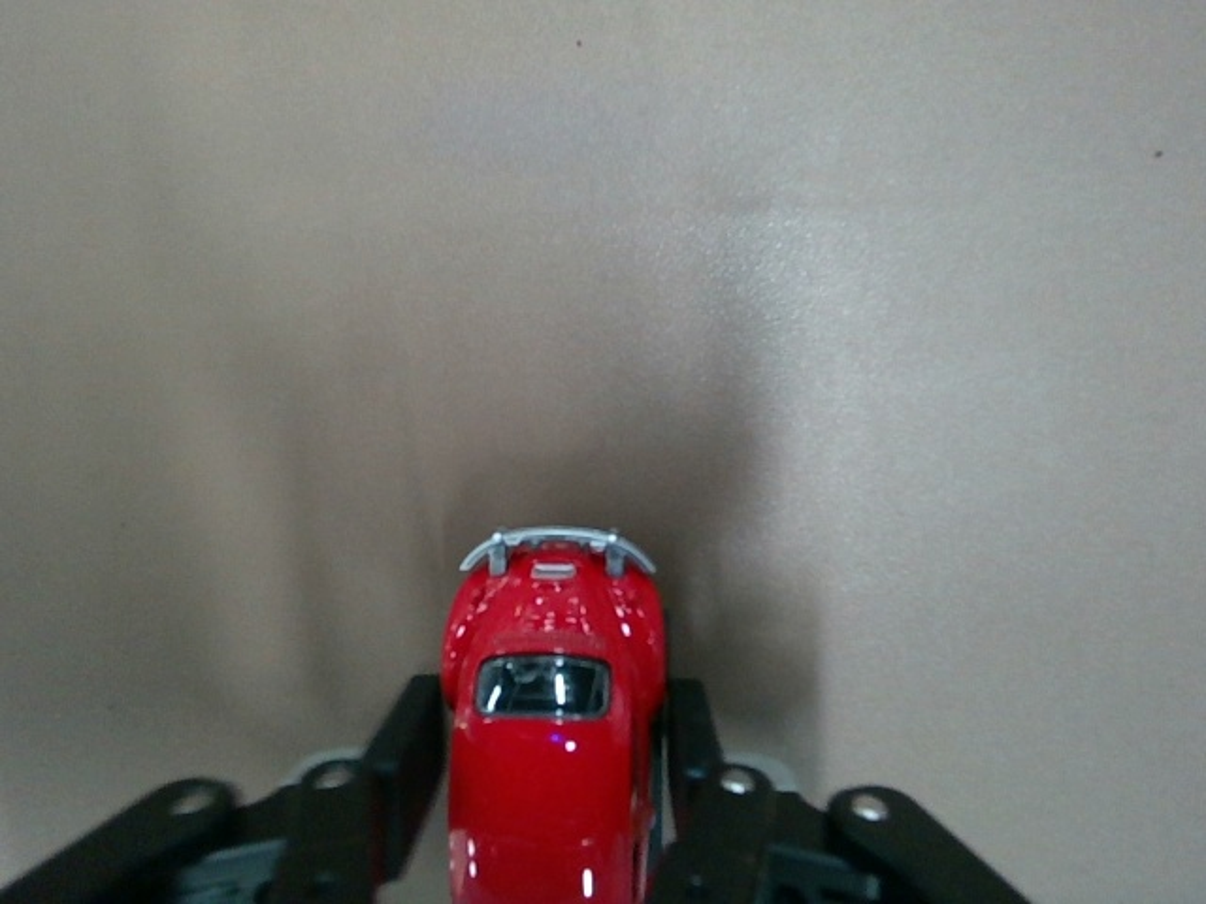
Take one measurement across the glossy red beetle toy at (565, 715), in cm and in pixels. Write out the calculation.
Physical size ≈ 3.7 cm
Opposite edges: (455, 715), (654, 715)
Apparent size = 654 − 455 = 199 px
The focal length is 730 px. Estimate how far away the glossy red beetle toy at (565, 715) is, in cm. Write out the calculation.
Depth = focal length × physical size ÷ apparent size = 730 × 3.7 ÷ 199 = 13.6 cm
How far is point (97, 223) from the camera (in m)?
0.154
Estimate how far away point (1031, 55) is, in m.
0.142
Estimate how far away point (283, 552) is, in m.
0.161
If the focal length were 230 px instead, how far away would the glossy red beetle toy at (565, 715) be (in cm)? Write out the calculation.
Depth = focal length × physical size ÷ apparent size = 230 × 3.7 ÷ 199 = 4.3 cm
